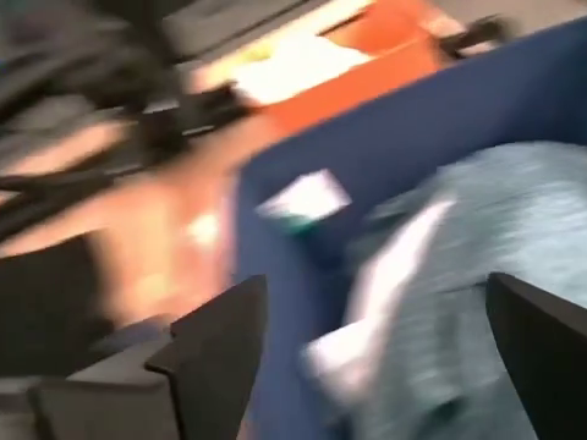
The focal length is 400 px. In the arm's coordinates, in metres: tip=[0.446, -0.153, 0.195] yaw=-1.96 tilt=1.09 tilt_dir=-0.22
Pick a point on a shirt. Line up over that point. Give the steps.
Shirt: pixel (560, 232)
Where the gripper would land: (432, 394)
Error right in the image ≈ 0.073 m
Error up in the image ≈ 0.062 m
Image right, in the arm's axes = (cos(yaw), sin(yaw)) = (cos(-1.96), sin(-1.96)) = (-0.379, -0.925)
Image up, in the arm's axes = (-sin(yaw), cos(yaw)) = (0.925, -0.379)
Move = error right × image right + error up × image up = 0.073 × (-0.379, -0.925) + 0.062 × (0.925, -0.379) = (0.030, -0.091) m
New position = tip + move = (0.446, -0.153) + (0.030, -0.091) = (0.476, -0.244) m
Distance to move = √(0.030² + (-0.091)²) = 0.096 m
Lined up before the move (within 0.02 m)? 0.096 ≥ 0.02, so no
